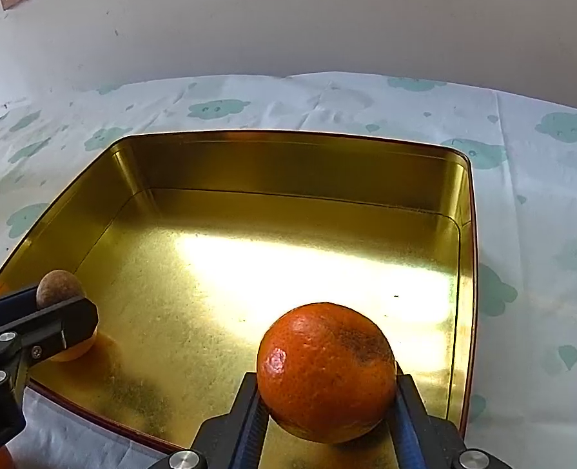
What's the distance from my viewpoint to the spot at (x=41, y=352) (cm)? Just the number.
12.3
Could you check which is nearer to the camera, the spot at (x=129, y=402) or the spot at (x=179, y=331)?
spot at (x=129, y=402)
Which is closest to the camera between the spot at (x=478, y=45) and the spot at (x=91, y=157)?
spot at (x=91, y=157)
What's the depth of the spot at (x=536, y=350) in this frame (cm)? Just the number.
15.6
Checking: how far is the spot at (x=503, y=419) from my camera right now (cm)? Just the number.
13.6
